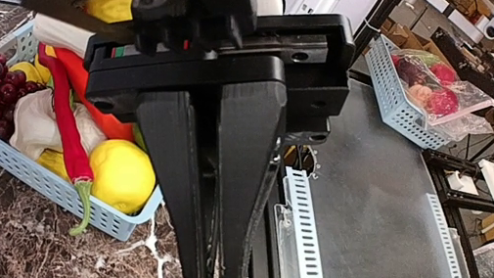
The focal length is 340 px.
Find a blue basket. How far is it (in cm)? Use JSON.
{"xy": [118, 225], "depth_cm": 33.0}
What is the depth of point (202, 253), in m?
0.11
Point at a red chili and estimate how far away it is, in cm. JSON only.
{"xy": [74, 157], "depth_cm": 30.7}
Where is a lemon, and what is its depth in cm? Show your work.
Position in the image: (125, 179)
Edge pixels: (90, 156), (151, 191)
Span in the image = sqrt((151 - 90)^2 + (191 - 156)^2) = 70 px
Actual span: about 7.0 cm
Distance = focal length * actual span / span in the image = 340 * 7.0 / 70 = 34.0 cm
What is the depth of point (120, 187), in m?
0.31
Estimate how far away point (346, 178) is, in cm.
55.3
